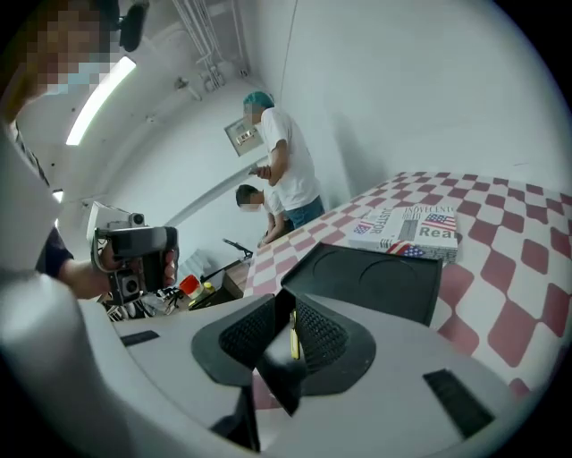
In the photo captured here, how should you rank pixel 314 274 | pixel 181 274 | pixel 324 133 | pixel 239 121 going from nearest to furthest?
pixel 314 274, pixel 324 133, pixel 239 121, pixel 181 274

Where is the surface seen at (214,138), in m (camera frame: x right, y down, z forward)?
(-1.196, -1.485, 1.855)

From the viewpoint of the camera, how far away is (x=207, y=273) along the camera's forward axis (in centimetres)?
265.0

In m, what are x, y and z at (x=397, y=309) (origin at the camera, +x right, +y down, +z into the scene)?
(0.137, 0.102, 0.123)

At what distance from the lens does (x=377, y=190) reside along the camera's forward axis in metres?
0.60

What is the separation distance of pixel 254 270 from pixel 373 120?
108.3 centimetres

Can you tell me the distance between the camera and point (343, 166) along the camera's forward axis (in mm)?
1259

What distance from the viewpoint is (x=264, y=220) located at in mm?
2551

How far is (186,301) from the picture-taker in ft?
7.65

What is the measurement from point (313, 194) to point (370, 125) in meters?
0.61

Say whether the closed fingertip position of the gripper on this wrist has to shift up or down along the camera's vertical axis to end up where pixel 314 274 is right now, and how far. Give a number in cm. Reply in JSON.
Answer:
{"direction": "down", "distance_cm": 3.9}

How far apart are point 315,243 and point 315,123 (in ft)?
4.64

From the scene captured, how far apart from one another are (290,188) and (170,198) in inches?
100.90

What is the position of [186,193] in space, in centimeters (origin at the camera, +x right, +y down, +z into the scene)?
(-180.9, -61.2, 209.6)

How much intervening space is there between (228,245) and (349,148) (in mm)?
2585

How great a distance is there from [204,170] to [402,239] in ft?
8.62

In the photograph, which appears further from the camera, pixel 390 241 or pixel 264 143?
pixel 264 143

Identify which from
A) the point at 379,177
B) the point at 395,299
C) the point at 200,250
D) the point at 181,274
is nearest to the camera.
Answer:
the point at 395,299

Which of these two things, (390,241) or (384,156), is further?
(384,156)

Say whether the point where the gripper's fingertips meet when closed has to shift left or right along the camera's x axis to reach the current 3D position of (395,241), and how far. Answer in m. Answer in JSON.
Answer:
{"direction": "right", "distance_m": 0.247}

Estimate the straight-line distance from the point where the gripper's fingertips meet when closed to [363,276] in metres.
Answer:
0.16

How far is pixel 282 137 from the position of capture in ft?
2.06

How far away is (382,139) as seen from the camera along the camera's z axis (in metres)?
0.65

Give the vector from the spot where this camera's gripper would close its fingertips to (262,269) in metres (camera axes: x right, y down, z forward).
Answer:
(-0.084, 0.111, 0.400)

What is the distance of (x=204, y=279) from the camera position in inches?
89.96

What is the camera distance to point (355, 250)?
246 millimetres
